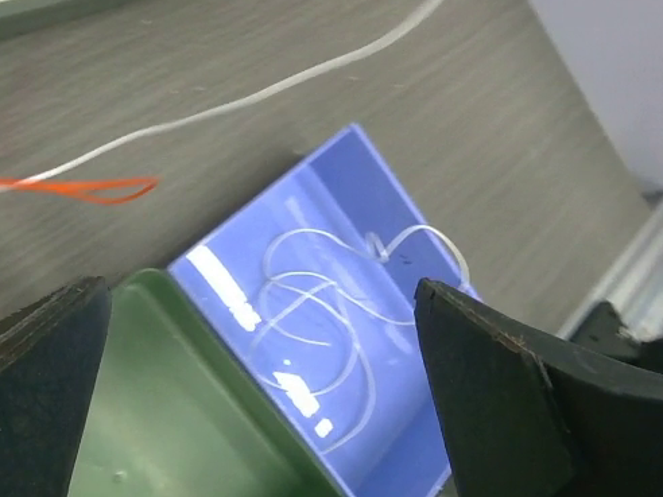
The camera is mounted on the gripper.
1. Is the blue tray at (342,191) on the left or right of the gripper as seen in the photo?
right
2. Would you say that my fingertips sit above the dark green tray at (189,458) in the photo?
yes
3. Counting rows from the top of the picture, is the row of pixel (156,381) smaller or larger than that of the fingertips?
larger
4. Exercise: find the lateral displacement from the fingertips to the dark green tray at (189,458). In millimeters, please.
left 53 millimeters
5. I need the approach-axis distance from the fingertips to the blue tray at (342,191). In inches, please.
8.0 inches
